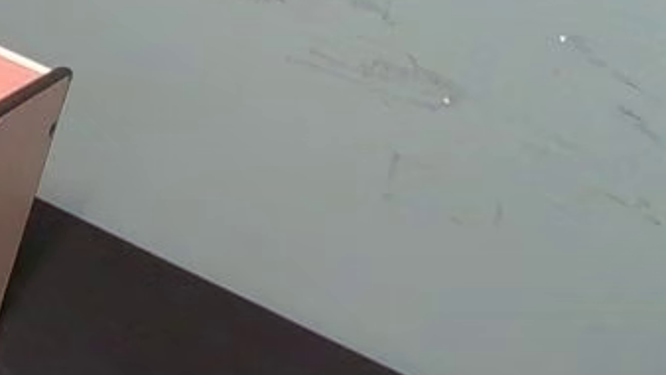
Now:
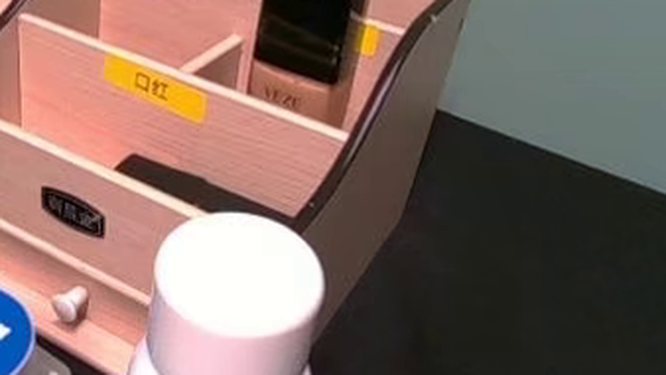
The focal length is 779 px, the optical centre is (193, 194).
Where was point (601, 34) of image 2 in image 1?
[226, 147]
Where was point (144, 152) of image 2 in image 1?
out of view
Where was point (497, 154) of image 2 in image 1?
[117, 266]
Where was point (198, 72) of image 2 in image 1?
out of view
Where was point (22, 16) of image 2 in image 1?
out of view
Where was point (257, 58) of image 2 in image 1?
out of view
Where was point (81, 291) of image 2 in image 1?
out of view
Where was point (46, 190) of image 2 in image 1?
out of view
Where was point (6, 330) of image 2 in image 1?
out of view
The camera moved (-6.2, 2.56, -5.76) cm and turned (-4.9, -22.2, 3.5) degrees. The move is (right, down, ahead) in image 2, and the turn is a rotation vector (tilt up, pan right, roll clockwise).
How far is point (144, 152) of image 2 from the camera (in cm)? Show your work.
In image 1: out of view, so can't triangulate
Depth by eye ≈ 33.5 cm
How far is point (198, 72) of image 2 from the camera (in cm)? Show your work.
In image 1: out of view, so can't triangulate
Depth by eye ≈ 32.7 cm
